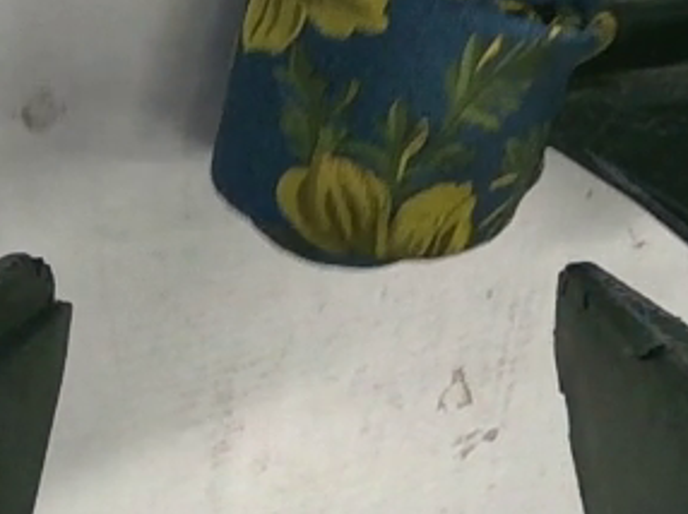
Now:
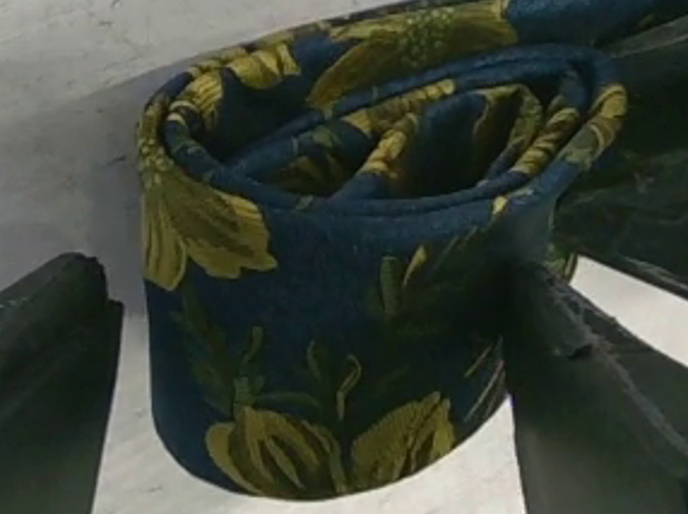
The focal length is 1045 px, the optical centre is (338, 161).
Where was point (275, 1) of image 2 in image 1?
out of view
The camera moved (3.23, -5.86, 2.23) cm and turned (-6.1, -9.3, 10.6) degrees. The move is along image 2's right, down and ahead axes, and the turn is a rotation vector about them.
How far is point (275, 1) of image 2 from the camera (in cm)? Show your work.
In image 1: out of view, so can't triangulate
Depth ≈ 16.8 cm
